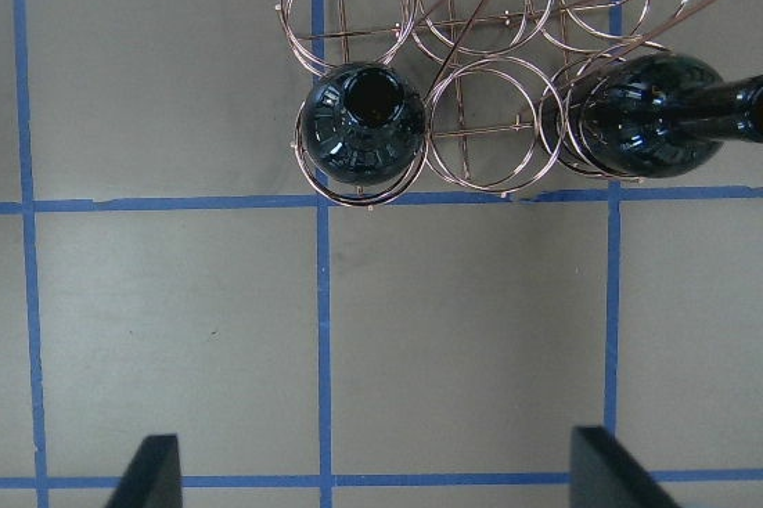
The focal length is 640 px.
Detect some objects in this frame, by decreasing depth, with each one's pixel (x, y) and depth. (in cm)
dark glass bottle: [661, 114], 34.0 cm
dark glass bottle: [362, 123], 27.2 cm

